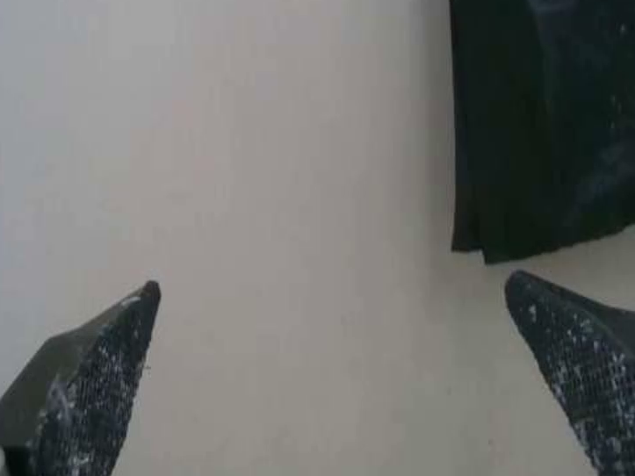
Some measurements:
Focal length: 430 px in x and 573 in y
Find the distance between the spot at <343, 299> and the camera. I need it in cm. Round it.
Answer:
~52 centimeters.
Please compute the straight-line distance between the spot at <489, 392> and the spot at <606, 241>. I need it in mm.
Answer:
~195 millimeters.
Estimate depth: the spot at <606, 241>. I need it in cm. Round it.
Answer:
~52 centimeters.
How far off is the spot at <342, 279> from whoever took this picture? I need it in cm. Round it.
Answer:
~51 centimeters.
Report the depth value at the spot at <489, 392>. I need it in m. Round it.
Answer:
~0.57 meters.
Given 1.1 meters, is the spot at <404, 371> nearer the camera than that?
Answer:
Yep.
